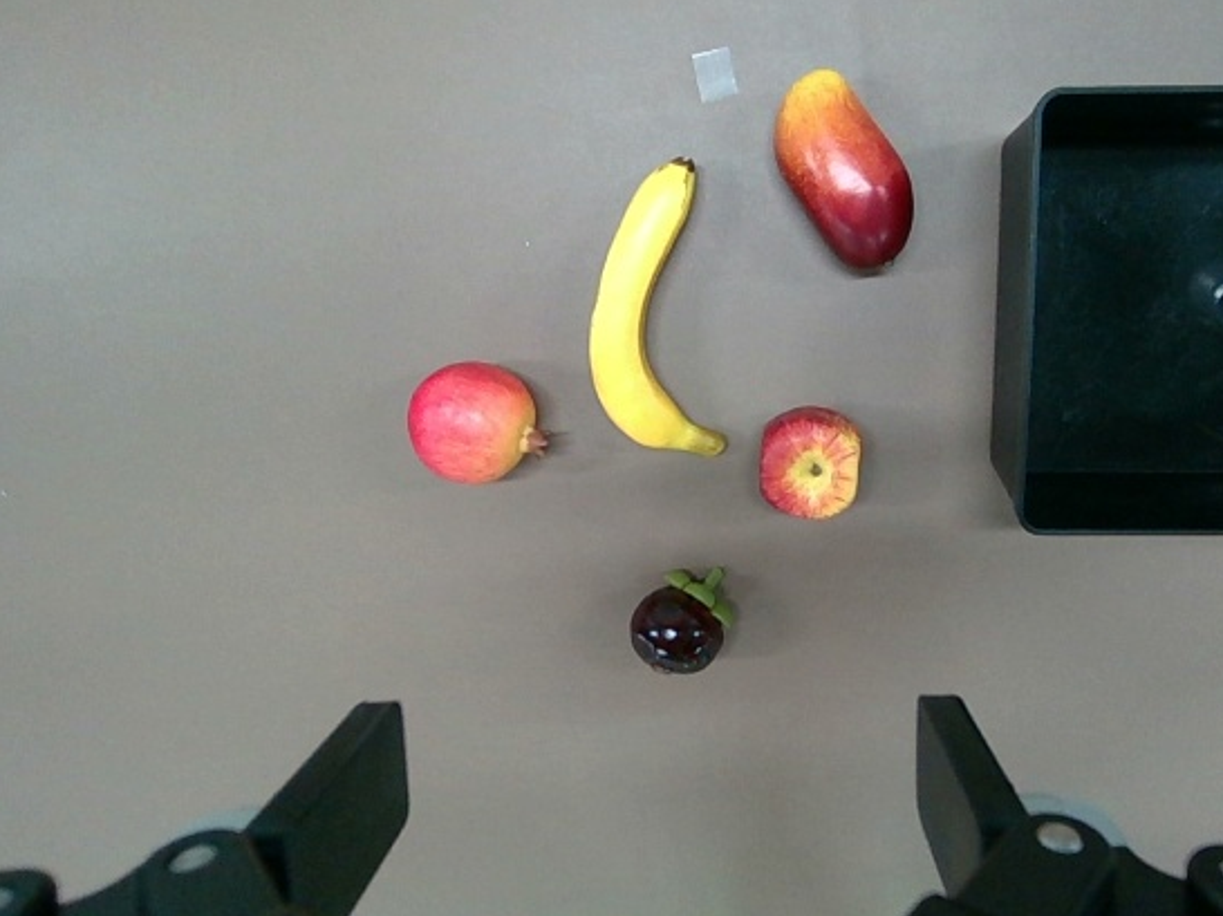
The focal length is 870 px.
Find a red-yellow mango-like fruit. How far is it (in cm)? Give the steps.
Pixel: (847, 171)
Opposite edges: (789, 89), (899, 254)
Span in pixels = √((899 − 789)² + (254 − 89)²) = 198 px
Actual span ≈ 11.7 cm
Depth = focal length × actual span / span in pixels = 870 × 11.7 / 198 = 51.4 cm
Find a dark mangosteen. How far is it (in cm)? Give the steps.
Pixel: (677, 628)
Opposite edges: (680, 569), (680, 673)
Span in pixels = 673 − 569 = 104 px
Actual span ≈ 6.6 cm
Depth = focal length × actual span / span in pixels = 870 × 6.6 / 104 = 55.2 cm
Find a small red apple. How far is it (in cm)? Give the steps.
Pixel: (809, 462)
Opposite edges: (810, 408), (810, 518)
Span in pixels = 518 − 408 = 110 px
Actual span ≈ 6.6 cm
Depth = focal length × actual span / span in pixels = 870 × 6.6 / 110 = 52.2 cm
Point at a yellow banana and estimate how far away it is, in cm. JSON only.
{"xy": [632, 312], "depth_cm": 53.6}
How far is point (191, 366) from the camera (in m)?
0.591
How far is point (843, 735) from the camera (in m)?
0.615
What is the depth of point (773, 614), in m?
0.601
